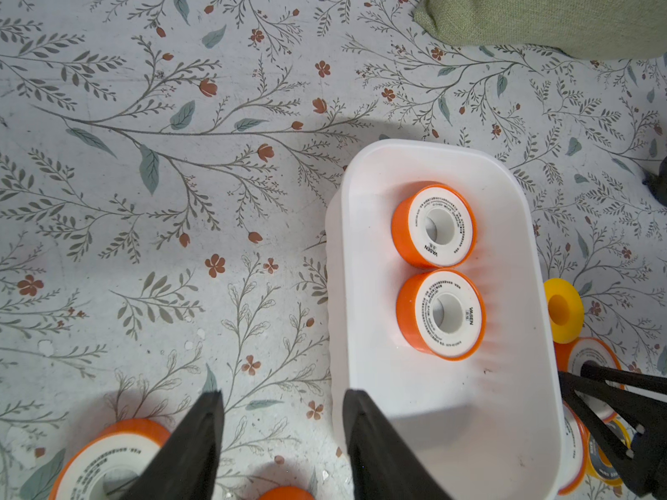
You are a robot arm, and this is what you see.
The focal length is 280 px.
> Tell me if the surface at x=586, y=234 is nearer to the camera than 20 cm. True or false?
false
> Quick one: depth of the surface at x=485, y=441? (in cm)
25.4 cm
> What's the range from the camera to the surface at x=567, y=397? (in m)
0.291 m
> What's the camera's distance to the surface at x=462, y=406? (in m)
0.267 m
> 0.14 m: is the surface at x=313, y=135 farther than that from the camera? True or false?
true
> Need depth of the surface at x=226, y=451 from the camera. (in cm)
19.8 cm
